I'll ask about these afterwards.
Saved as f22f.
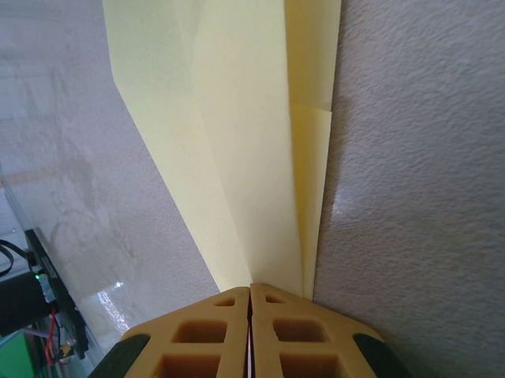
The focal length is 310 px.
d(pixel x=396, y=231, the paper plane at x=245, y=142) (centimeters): 4.1
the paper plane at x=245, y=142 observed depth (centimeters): 7.9
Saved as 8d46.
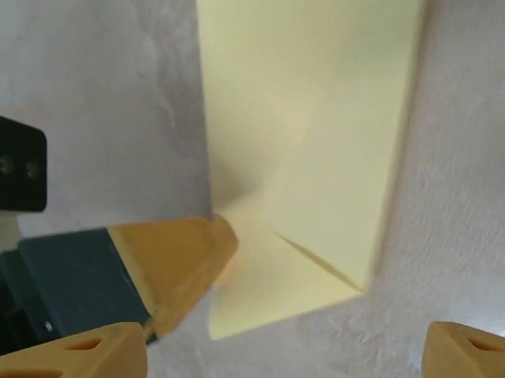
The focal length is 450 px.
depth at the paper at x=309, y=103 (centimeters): 16.3
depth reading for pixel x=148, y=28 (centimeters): 23.5
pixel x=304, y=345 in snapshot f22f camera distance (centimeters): 6.1
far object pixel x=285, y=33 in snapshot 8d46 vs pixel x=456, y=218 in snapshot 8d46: pixel x=285, y=33 in snapshot 8d46
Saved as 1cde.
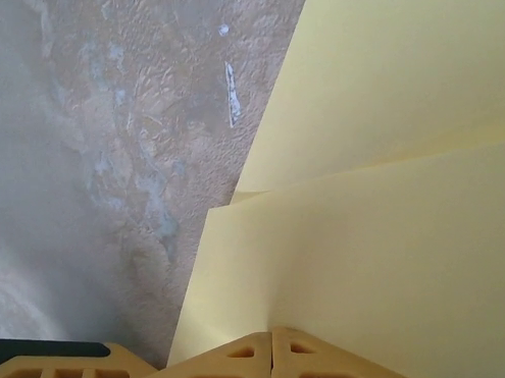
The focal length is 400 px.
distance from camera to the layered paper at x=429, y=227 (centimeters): 6.1
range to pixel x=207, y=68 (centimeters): 8.2
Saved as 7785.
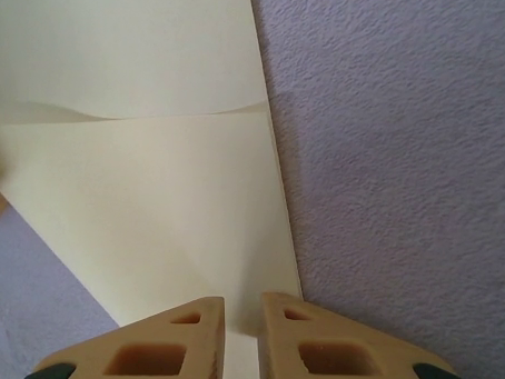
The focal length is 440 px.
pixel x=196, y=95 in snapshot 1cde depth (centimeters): 8.7
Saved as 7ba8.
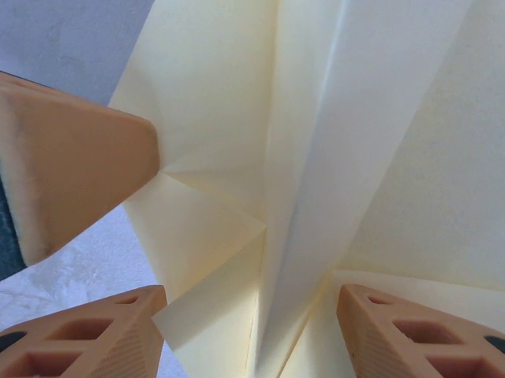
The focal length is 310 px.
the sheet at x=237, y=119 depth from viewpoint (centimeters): 11.0
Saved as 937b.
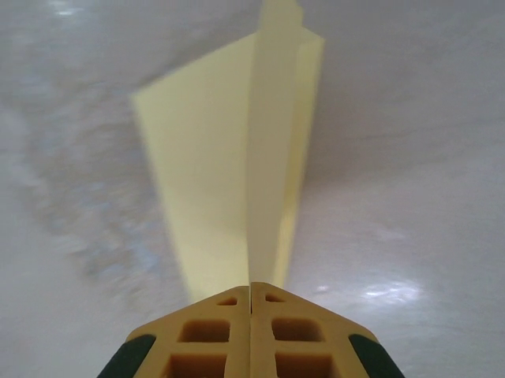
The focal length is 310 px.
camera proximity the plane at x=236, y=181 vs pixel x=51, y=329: plane at x=236, y=181
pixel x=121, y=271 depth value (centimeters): 15.8
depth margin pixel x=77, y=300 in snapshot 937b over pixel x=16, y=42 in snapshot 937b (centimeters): 2.6
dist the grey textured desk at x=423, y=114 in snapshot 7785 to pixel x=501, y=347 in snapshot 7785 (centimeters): 3.8
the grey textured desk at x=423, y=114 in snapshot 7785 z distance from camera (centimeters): 6.6
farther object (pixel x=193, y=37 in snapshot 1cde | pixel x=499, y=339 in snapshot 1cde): pixel x=193, y=37 in snapshot 1cde
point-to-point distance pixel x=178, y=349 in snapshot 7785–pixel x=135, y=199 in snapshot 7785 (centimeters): 4.6
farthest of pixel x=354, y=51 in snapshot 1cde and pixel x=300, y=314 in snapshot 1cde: pixel x=300, y=314 in snapshot 1cde
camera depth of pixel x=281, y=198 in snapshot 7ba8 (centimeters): 10.6
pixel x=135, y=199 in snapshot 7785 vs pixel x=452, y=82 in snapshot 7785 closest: pixel x=452, y=82 in snapshot 7785
